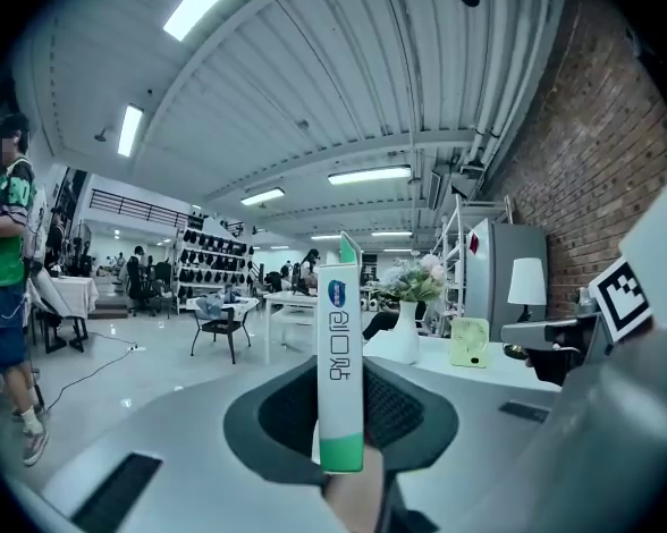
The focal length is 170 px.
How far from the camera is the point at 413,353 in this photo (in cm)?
46.4

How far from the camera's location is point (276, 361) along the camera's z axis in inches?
68.76

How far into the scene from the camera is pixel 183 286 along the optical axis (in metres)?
2.91

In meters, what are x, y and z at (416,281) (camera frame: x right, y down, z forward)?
(0.245, 0.044, 0.472)

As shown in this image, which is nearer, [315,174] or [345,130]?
[345,130]

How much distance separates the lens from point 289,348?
2.14m

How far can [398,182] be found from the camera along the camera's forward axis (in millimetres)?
2835

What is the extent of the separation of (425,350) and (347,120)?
234.6 cm

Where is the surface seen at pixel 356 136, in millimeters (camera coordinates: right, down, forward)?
(294, -1701, 1926)

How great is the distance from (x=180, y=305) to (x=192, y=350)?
2.09 m

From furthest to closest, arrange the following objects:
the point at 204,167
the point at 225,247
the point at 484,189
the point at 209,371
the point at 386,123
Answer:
the point at 225,247, the point at 204,167, the point at 484,189, the point at 386,123, the point at 209,371

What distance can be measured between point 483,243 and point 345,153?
196.4 cm

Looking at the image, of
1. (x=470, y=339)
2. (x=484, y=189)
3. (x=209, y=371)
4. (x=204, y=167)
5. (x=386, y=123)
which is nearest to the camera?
(x=470, y=339)

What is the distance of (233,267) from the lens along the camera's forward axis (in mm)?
4044

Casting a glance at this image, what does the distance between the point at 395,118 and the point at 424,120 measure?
1.143 ft

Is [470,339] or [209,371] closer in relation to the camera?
[470,339]

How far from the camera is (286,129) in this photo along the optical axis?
6.085 feet

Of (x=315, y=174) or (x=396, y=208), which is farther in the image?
(x=396, y=208)

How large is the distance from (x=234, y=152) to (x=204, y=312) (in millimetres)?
2421

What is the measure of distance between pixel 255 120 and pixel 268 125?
16.7 centimetres

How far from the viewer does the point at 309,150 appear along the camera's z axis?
2258 mm

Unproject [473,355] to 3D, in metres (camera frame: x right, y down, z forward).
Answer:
(0.452, 0.287, 0.419)

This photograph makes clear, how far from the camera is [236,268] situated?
13.570ft
